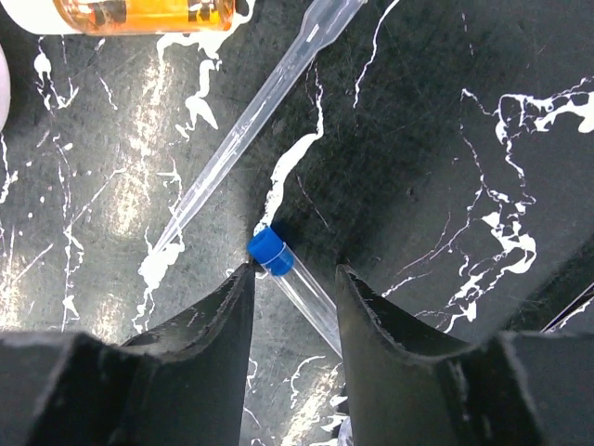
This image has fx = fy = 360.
If I drag the plastic pipette located at (327, 18) straight toward the amber vial located at (99, 18), which way does it move in the image, right or left?
Answer: left
Horizontally speaking, is the amber vial located at (99, 18) between the blue-capped tube located at (269, 250) and the right edge of the image?
Answer: no
